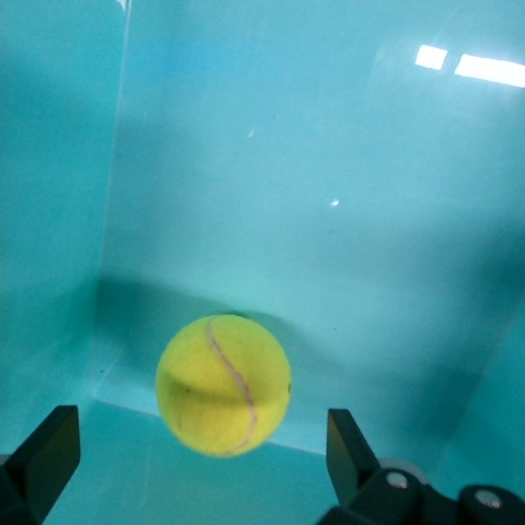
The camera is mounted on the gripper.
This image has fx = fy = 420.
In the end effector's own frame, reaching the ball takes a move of 6mm to the right, 7mm up and 14mm forward.
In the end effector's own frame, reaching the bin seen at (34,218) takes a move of 63mm to the left, 77mm up and 2mm forward.
